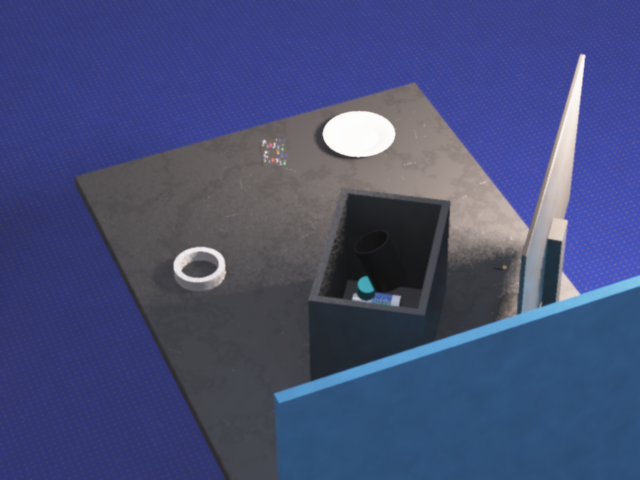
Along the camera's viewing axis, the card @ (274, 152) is 369 cm out.
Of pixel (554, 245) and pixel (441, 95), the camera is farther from pixel (441, 95).
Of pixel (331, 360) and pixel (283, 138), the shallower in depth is pixel (331, 360).
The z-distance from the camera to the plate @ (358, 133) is 373 cm.
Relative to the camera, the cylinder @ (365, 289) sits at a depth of 327 cm.
